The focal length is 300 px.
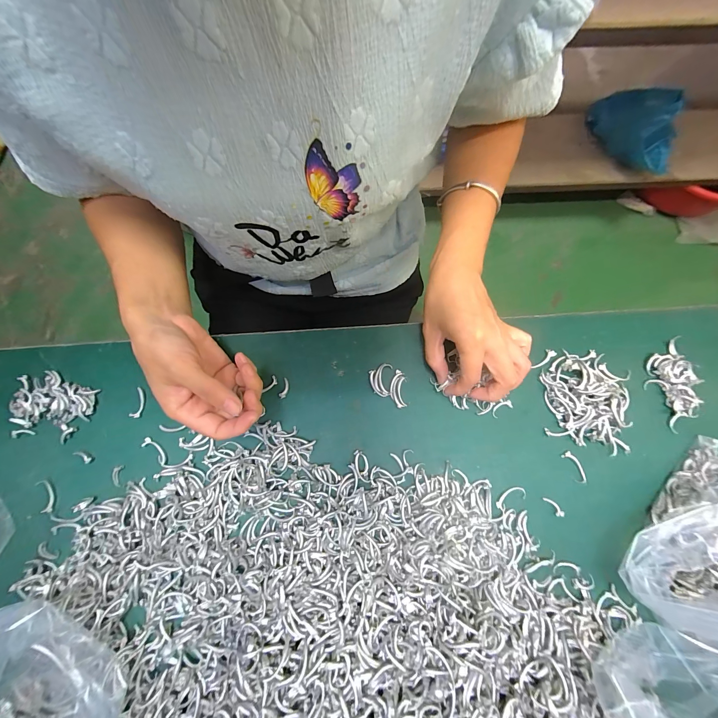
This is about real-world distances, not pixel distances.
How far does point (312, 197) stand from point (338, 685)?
36.9cm

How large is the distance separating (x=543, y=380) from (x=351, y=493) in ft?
0.74

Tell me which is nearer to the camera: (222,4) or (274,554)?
(222,4)

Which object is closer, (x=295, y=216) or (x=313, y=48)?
(x=313, y=48)

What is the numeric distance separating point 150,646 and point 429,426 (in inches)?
12.72

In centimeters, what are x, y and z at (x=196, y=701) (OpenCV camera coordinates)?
(-14.0, 29.6, 26.3)

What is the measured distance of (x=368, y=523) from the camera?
11.31 inches

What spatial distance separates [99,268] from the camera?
3.700ft

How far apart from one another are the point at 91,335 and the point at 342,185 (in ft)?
4.02

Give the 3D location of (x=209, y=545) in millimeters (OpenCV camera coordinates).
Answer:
(-138, 173, 281)

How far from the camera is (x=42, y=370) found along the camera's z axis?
309 millimetres

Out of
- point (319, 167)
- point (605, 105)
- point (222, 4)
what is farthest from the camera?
point (605, 105)

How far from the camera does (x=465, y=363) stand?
0.861 feet

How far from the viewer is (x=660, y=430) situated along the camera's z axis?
30.3cm

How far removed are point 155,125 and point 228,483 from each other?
0.904 feet

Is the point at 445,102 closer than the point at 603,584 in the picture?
Yes

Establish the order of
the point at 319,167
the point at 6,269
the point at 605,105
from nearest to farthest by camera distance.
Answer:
the point at 319,167
the point at 605,105
the point at 6,269

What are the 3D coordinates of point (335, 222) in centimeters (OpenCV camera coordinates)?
(-1.9, -10.7, 23.9)

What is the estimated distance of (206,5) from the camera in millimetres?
139

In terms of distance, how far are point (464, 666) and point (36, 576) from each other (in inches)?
14.89

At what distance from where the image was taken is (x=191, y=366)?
0.23 m

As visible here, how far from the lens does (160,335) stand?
0.24 m

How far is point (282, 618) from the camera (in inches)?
10.23
